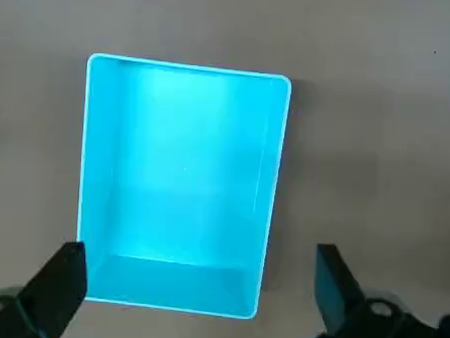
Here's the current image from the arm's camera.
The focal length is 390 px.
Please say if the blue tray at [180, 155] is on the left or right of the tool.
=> Left for the blue tray.
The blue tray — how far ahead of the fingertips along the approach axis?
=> The blue tray: 41.3cm.
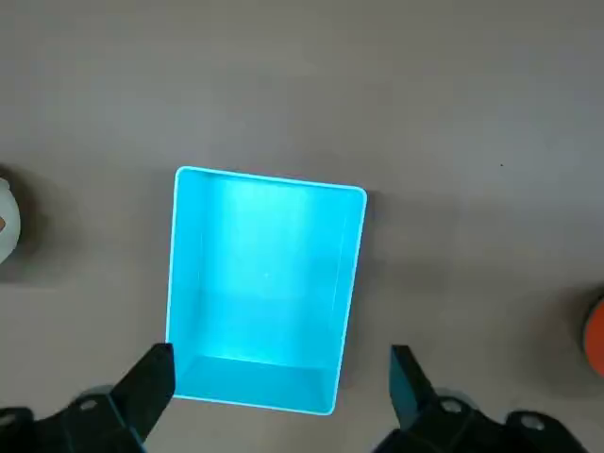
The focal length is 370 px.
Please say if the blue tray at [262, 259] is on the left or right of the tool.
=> Left for the blue tray.
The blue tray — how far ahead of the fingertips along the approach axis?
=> The blue tray: 41.3cm.
